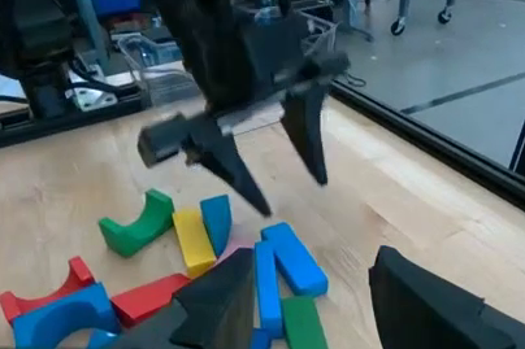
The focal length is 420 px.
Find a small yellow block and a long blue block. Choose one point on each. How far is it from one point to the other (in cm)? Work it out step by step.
Small yellow block: pixel (195, 245), depth: about 35.0 cm
Long blue block: pixel (216, 212), depth: about 36.4 cm
Offset across the image: about 3.1 cm
Depth offset = 36.4 - 35.0 = 1.4 cm
Straight-line distance = sqrt(offset across the image^2 + depth offset^2) = sqrt(3.1^2 + 1.4^2) = 3.4 cm
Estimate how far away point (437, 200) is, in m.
0.400
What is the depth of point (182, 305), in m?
0.071
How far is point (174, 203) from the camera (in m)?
0.426
